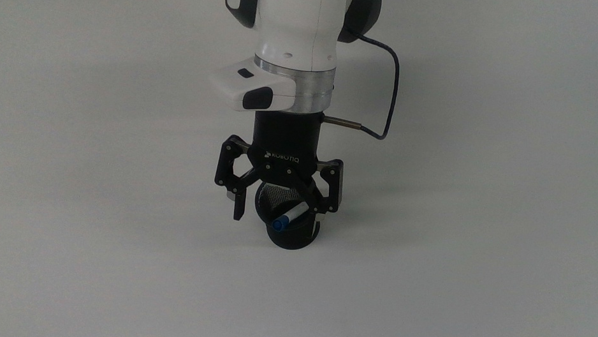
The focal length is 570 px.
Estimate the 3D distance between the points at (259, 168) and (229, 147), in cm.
4.2
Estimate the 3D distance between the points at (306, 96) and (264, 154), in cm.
10.3
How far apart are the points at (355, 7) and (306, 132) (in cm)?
16.2
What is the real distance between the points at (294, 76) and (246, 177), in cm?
15.1
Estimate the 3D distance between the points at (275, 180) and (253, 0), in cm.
20.2
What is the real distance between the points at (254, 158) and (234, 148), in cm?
2.5
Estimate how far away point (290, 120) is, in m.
0.61
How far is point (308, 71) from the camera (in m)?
0.58
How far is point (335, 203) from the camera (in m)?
0.67
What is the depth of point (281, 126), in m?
0.61
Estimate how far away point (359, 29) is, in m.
0.69
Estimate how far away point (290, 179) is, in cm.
65.7
